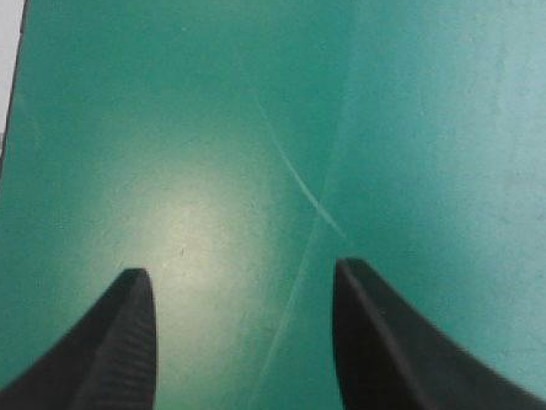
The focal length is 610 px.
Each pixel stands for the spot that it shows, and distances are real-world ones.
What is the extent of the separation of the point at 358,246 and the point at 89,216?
0.151 metres

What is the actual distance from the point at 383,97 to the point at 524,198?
0.079 meters

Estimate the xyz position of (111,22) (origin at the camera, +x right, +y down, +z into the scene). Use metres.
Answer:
(-0.093, -0.105, 0.339)

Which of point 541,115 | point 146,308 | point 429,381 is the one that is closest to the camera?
point 429,381

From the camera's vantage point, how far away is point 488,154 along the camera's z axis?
292 millimetres

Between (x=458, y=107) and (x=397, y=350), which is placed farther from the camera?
(x=458, y=107)

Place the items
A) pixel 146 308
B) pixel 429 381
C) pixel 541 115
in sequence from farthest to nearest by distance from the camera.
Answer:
pixel 541 115, pixel 146 308, pixel 429 381

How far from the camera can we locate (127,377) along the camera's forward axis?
97 mm

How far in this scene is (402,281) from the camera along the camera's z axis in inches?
11.85

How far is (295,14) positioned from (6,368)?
257 millimetres

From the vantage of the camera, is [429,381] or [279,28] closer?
[429,381]

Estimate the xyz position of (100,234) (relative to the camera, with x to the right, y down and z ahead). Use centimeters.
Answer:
(-9.7, 1.7, 33.9)

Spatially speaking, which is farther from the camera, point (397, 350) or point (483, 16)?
point (483, 16)

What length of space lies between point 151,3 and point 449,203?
193 mm

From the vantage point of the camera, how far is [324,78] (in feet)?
1.017

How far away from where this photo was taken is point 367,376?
0.320 feet

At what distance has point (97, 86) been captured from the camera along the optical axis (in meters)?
0.341

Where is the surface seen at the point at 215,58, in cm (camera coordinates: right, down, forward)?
(-3.1, -8.0, 32.4)

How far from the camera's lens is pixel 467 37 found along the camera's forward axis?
294 millimetres

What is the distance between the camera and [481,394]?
0.076 m

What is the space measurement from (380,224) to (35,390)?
0.789 ft

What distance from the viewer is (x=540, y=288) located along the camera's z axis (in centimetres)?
28.7
